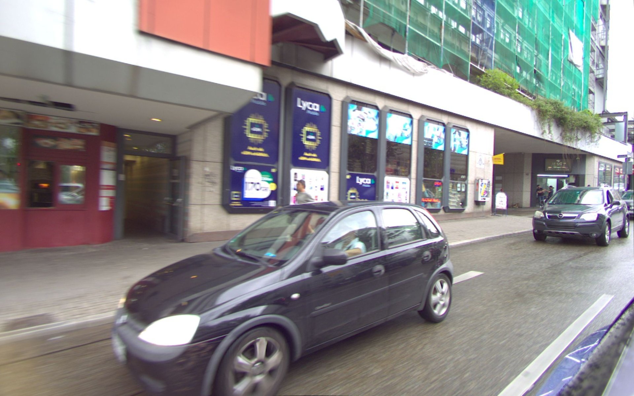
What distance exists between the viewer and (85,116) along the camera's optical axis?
7.33 m

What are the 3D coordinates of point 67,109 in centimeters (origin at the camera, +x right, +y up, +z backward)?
(-505, 167, -675)

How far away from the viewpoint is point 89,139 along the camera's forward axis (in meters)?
7.71

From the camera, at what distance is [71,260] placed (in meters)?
6.25

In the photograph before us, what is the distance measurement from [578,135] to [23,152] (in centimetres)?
2863

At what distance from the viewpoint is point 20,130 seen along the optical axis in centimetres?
684

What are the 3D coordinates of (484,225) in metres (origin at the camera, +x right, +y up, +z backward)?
(6.87, -1.21, -13.14)

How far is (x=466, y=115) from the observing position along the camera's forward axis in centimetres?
1521

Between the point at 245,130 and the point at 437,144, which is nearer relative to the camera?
the point at 245,130

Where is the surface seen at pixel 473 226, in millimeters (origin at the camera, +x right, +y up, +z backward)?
(6253, -1199, -12754)

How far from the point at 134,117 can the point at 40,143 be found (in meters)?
2.16

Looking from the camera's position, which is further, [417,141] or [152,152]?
[417,141]

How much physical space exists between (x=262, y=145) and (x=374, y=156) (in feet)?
15.1

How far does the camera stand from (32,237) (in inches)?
283

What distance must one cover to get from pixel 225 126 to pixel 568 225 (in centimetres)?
1012

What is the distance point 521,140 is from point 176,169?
21.7 m

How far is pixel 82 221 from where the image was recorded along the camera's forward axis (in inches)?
303

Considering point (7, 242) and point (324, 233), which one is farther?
point (7, 242)

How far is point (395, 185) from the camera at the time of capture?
1254cm

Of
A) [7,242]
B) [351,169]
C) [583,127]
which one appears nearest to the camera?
[7,242]

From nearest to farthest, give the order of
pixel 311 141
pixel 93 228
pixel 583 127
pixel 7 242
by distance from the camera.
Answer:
1. pixel 7 242
2. pixel 93 228
3. pixel 311 141
4. pixel 583 127

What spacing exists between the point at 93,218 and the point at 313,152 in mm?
6127

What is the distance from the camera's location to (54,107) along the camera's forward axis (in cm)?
659
